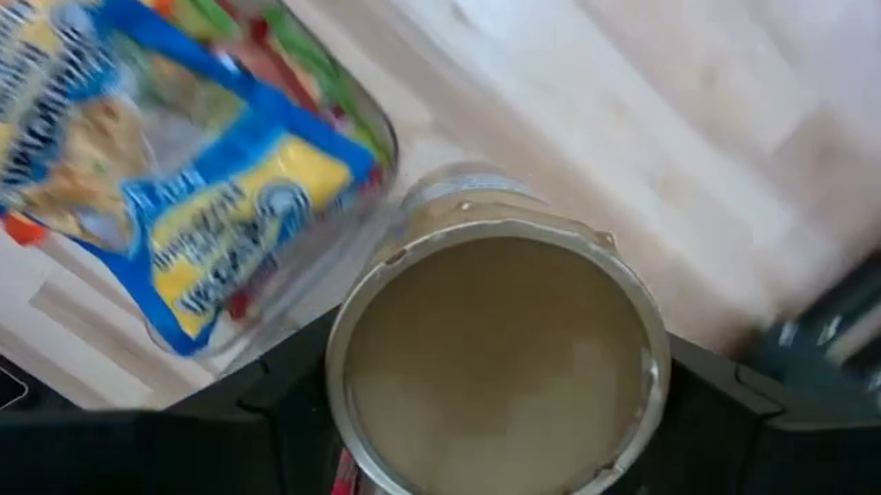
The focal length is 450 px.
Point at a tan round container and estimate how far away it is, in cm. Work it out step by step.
Location: (500, 352)
Edges: (359, 281), (643, 448)
Size in the image = √((643 − 359)² + (448 − 281)²) = 329 px
True size ≈ 5.8 cm
Distance = focal length × true size / size in the image = 450 × 5.8 / 329 = 7.9 cm
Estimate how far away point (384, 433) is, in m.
0.08
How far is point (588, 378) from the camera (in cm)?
8.0
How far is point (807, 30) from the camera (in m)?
0.28
